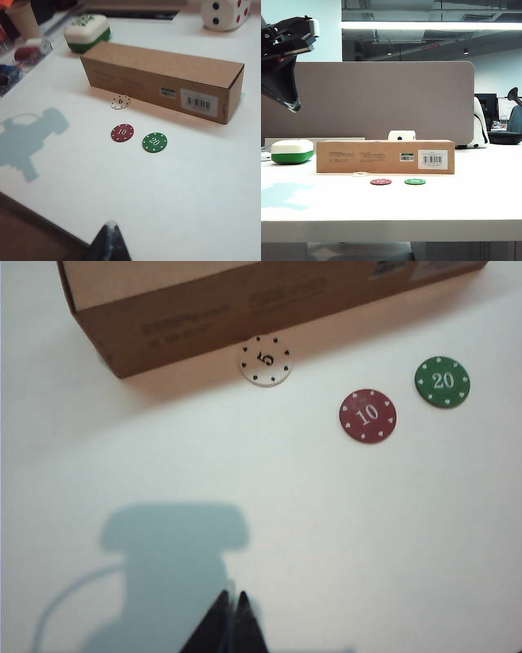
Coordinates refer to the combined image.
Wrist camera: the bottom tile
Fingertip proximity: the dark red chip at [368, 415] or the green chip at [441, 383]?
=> the dark red chip
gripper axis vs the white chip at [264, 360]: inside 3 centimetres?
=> yes
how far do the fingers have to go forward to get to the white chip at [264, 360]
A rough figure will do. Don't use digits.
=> twenty centimetres
